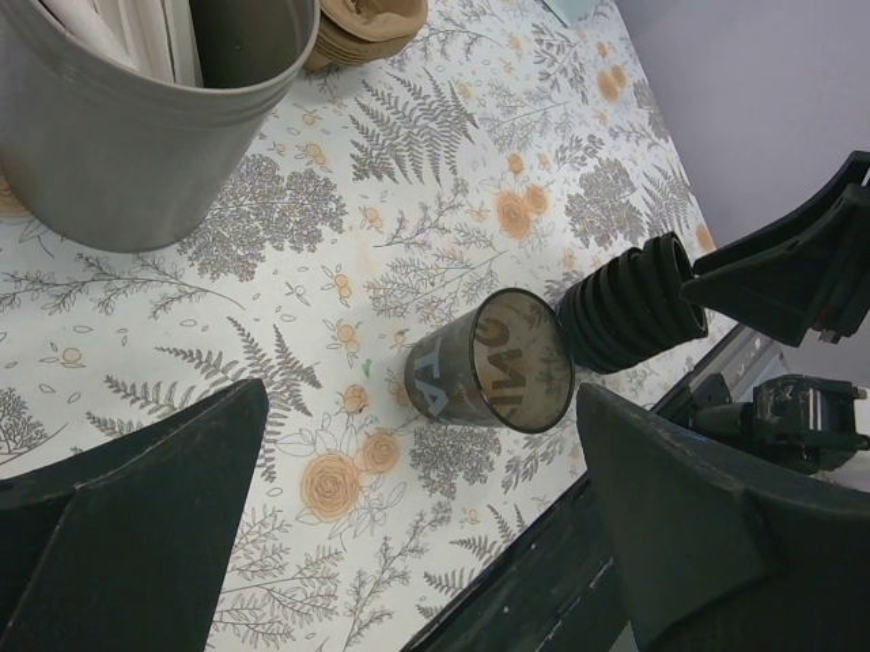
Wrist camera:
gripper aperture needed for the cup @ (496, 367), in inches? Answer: 4.2 inches
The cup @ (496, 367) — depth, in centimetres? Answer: 35.5 centimetres
